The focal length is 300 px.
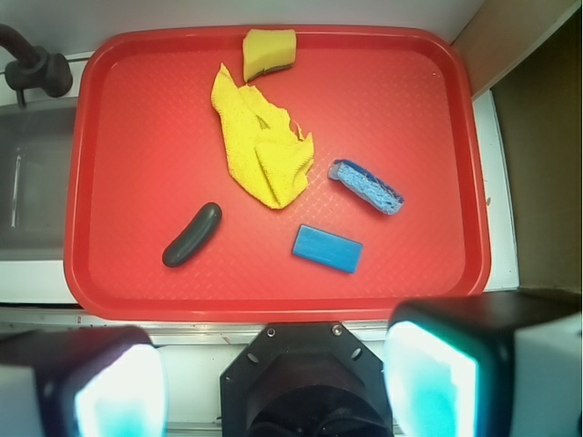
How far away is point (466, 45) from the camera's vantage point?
29.8 centimetres

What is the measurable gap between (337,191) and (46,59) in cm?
32.2

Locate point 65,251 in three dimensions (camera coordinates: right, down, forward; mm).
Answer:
(-198, 27, 271)

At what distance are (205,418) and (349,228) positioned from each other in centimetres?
22.9

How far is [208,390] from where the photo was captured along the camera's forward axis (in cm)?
27.9

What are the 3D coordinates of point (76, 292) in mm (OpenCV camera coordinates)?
(-184, 64, 267)

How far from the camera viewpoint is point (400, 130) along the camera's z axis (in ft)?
1.002

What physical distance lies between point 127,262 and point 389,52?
1.143 feet

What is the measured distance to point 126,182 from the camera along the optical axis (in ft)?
0.967

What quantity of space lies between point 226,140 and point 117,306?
187 mm

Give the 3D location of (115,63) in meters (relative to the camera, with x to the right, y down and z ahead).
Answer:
(-0.173, -0.171, 0.307)

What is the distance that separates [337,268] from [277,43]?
0.230 metres

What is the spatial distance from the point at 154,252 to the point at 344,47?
28.9cm

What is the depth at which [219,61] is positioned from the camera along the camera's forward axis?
30.8cm

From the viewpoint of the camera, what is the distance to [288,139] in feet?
0.972

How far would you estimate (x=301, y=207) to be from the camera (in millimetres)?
295

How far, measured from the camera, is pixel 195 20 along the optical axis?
30.0 centimetres

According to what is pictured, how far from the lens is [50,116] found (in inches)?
11.92
